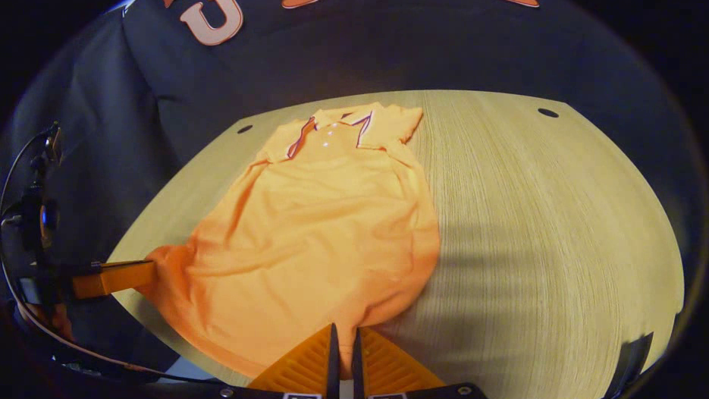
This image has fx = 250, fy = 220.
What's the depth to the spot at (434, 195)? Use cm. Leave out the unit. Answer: 26.8
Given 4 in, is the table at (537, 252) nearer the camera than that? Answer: No.
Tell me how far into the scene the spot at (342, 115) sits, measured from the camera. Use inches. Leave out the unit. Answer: 20.7
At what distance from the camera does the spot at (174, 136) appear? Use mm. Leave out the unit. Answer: 690
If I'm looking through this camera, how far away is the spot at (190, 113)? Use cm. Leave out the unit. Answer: 67.2
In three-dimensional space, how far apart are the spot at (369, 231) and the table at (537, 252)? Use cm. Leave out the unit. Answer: 17.0
